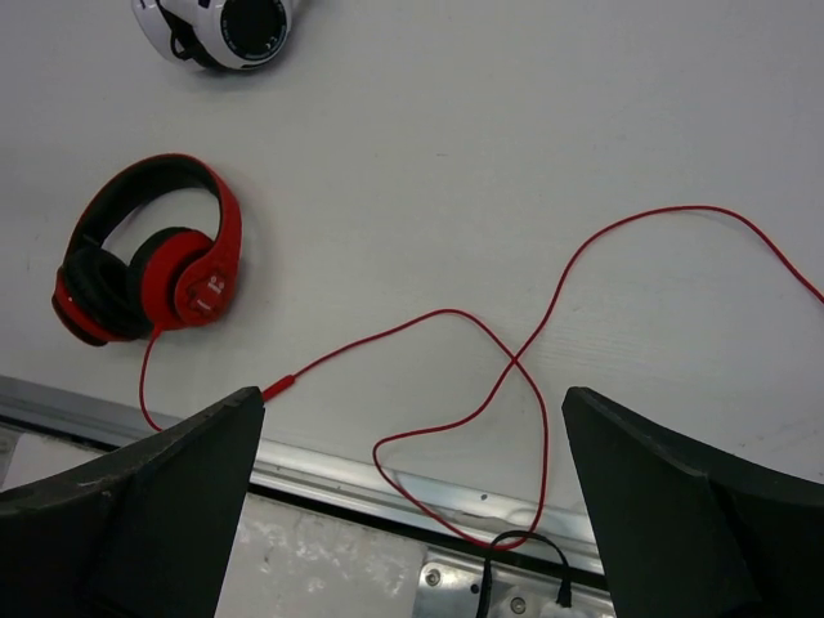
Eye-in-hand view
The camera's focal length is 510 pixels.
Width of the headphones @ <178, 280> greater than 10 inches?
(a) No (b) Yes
a
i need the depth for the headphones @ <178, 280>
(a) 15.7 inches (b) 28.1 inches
a
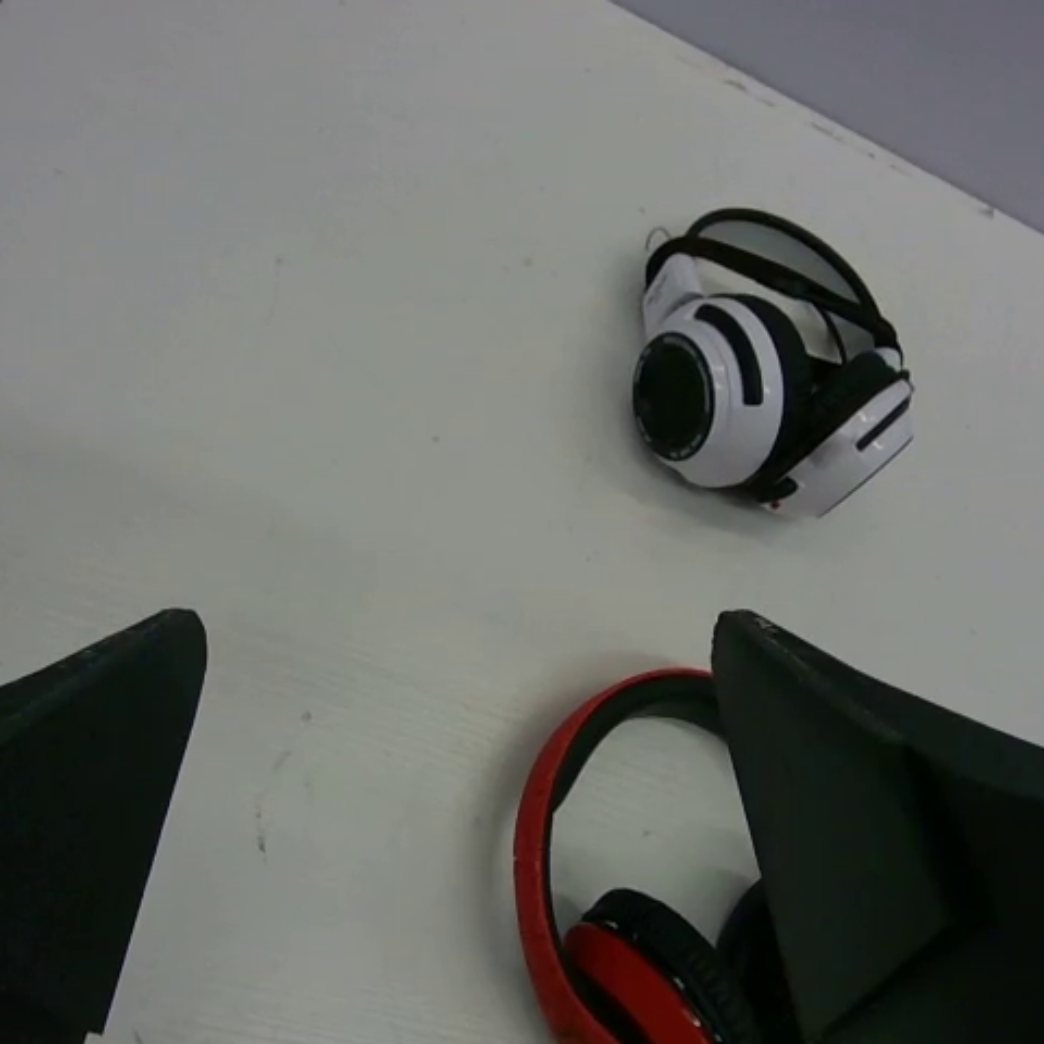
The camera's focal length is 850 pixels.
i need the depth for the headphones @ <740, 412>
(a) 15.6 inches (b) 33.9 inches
a
